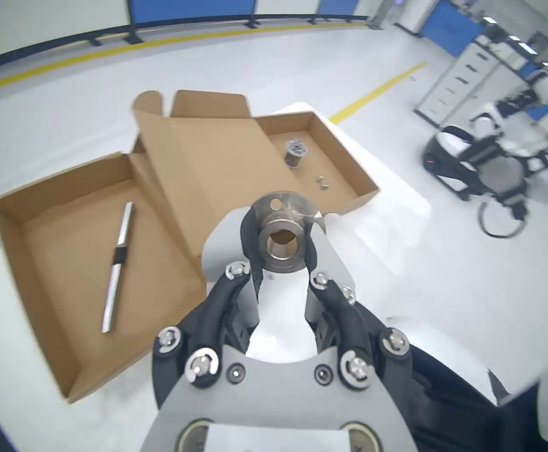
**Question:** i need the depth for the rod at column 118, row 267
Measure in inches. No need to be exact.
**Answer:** I'd estimate 13 inches.

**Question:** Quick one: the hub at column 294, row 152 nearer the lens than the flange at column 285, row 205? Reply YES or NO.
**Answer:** NO.

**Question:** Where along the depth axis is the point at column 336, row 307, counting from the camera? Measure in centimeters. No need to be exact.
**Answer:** Around 8 centimeters.

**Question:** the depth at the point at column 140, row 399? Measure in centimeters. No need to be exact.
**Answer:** The camera is 29 centimeters from the point at column 140, row 399.

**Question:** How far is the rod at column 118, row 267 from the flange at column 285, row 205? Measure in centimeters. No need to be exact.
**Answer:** approx 35 centimeters

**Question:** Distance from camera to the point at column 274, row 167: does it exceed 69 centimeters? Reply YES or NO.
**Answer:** NO.

